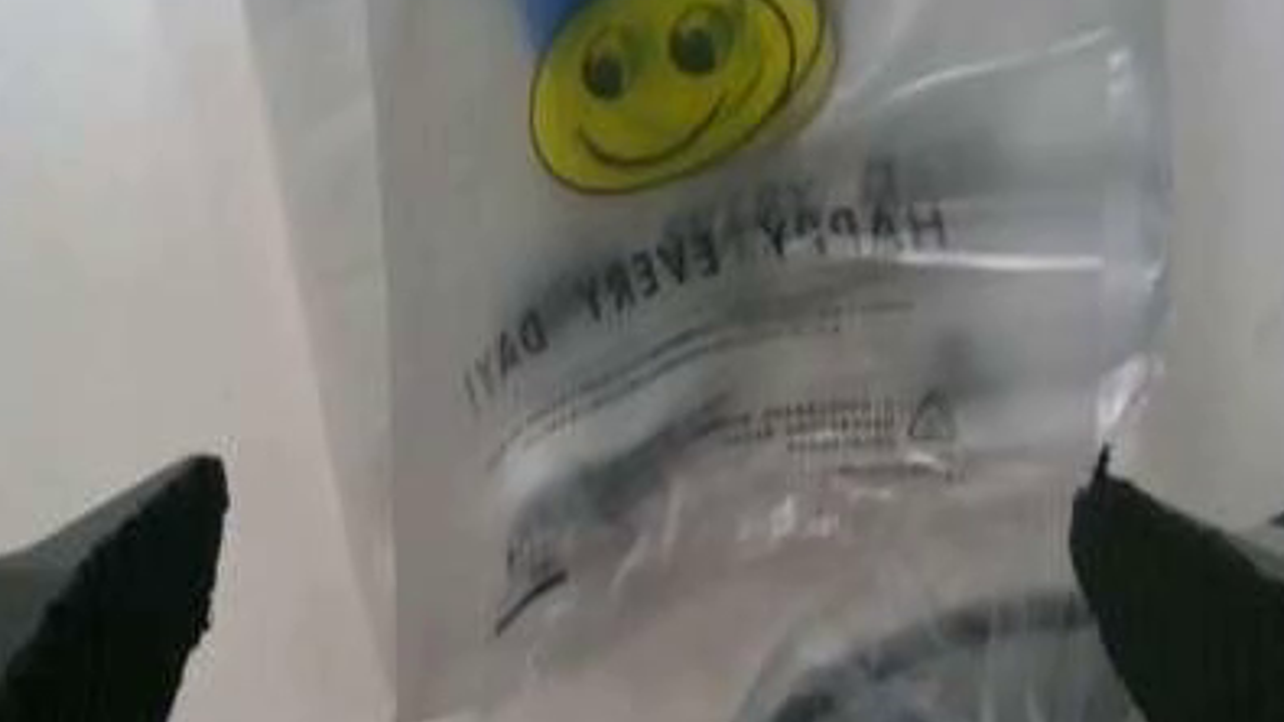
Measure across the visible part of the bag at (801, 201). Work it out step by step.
Real span: about 32.0 cm
Edges: (288, 213), (1166, 193)
Span in the image = sqrt((1166 - 288)^2 + (213 - 193)^2) = 878 px
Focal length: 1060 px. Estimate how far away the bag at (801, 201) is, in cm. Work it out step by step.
Distance from the camera = focal length * real span / span in the image = 1060 * 32.0 / 878 = 38.6 cm
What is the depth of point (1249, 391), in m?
0.531
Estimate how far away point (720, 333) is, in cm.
43.4
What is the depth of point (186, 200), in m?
0.392
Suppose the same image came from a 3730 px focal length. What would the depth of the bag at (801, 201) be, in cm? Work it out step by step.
Distance from the camera = focal length * real span / span in the image = 3730 * 32.0 / 878 = 135.9 cm
